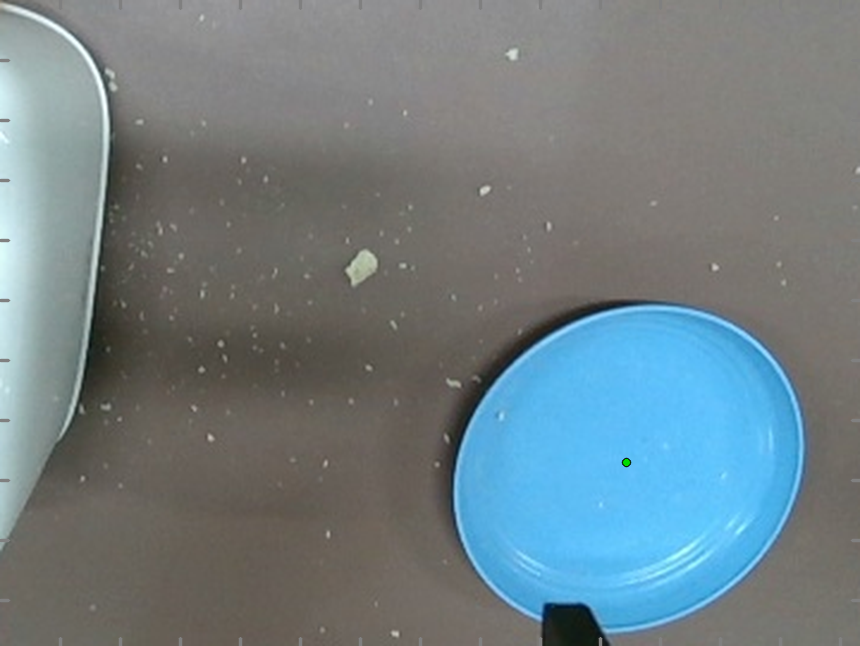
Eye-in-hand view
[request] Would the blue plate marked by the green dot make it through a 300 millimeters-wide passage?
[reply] Yes.
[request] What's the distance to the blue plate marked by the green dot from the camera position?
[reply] The blue plate marked by the green dot has a depth from the camera of 524 millimeters.
